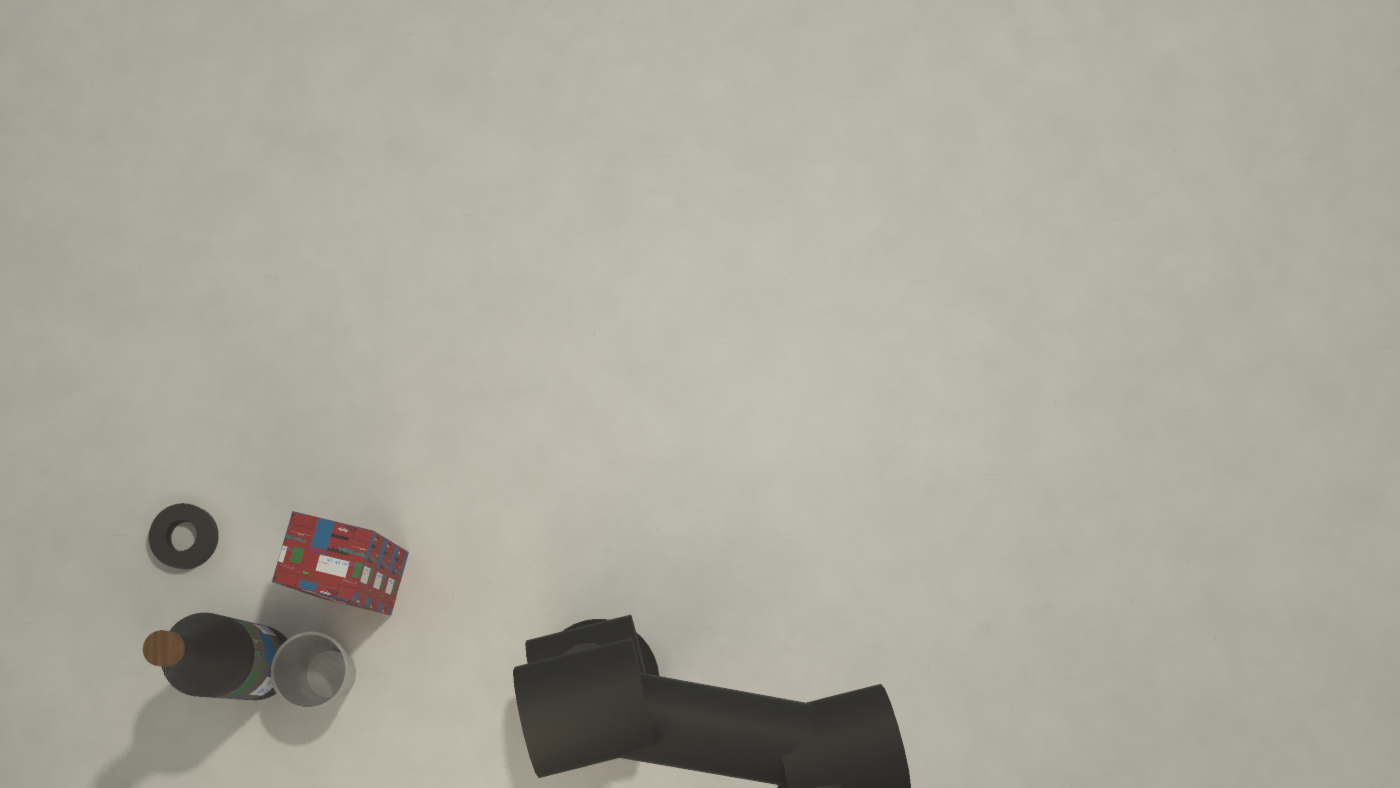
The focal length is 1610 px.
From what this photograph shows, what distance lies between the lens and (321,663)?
164.6 cm

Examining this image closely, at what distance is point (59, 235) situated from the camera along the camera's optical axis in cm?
174.4

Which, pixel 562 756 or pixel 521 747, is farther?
pixel 521 747

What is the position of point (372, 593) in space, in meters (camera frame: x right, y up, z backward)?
(-0.314, -0.191, -1.548)

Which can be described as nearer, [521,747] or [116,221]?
[521,747]

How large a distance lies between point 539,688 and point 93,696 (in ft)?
1.961

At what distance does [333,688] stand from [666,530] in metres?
0.375

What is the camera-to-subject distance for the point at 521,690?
4.286 feet

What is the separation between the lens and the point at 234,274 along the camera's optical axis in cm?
173.4

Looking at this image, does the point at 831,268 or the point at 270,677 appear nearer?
the point at 270,677

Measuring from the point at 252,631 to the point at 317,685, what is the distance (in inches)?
5.51

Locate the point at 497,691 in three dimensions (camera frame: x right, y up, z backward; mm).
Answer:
(-206, -303, -1644)

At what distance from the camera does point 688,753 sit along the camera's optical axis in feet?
4.351

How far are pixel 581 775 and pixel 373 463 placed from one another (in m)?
0.389

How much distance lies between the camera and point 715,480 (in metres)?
1.688

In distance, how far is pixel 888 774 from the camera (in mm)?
1342

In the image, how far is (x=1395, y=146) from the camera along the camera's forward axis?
1.762 m
